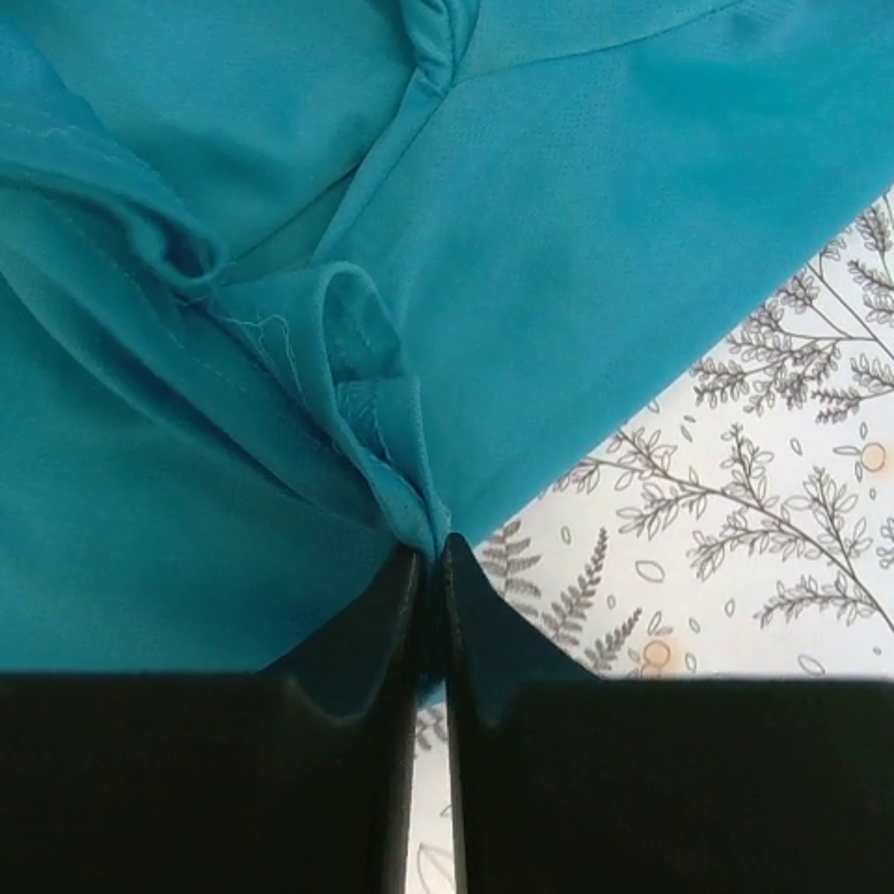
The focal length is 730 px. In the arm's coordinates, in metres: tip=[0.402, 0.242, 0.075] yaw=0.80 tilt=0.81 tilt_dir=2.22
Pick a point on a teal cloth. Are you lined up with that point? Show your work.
Teal cloth: at (241, 297)
Going straight down, the gripper lands at: (410, 520)
Error right in the image ≈ -0.040 m
Error up in the image ≈ 0.054 m
Image right, in the arm's axes = (cos(yaw), sin(yaw)) = (cos(0.80), sin(0.80)) = (0.697, 0.717)
Image up, in the arm's axes = (-sin(yaw), cos(yaw)) = (-0.717, 0.697)
Move = error right * image right + error up * image up = -0.040 * (0.697, 0.717) + 0.054 * (-0.717, 0.697) = (-0.067, 0.009) m
New position = tip + move = (0.402, 0.242) + (-0.067, 0.009) = (0.335, 0.251) m
Distance to move = sqrt((-0.067)^2 + 0.009^2) = 0.068 m
Lined up (within 0.02 m)? 0.068 >= 0.02, so no
